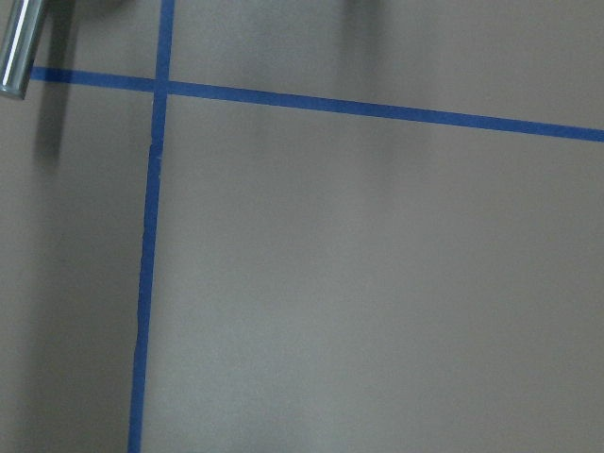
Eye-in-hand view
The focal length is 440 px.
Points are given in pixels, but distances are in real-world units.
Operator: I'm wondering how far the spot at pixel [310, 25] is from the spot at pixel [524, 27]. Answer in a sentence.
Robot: They're about 0.178 m apart.
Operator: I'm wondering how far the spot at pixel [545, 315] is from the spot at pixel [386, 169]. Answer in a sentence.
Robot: They're about 0.187 m apart.
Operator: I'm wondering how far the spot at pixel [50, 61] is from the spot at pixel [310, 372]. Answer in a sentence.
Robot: They're about 0.311 m apart.
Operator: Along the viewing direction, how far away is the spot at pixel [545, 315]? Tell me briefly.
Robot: 0.372 m, roughly.
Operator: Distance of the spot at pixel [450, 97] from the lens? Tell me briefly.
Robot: Roughly 0.355 m from the viewpoint.
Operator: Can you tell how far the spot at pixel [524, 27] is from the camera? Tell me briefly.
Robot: 0.358 m, roughly.
